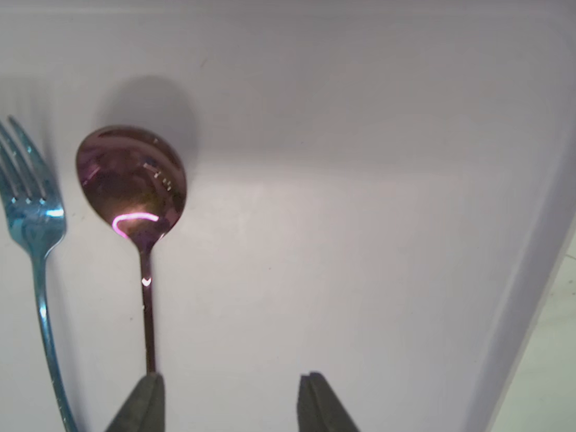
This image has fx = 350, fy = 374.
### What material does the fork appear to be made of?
Shiny, coloured metal.

### Could you check if the surface at <443, 182> is closer to the camera than 99 mm?
Nope.

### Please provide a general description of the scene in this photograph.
A blue fork and a purplish spoon lie near the left side of a pale tray with a raised rim. Two dark gripper fingertips are visible at the bottom edge, and a strip of pale green surface appears beyond the tray at the right.

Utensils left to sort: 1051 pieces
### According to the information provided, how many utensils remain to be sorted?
There are 1051 pieces left to sort.

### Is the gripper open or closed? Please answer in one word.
Open

### Along the viewing direction, how far away is the rose spoon near <131, 179>?
Somewhere near 123 mm.

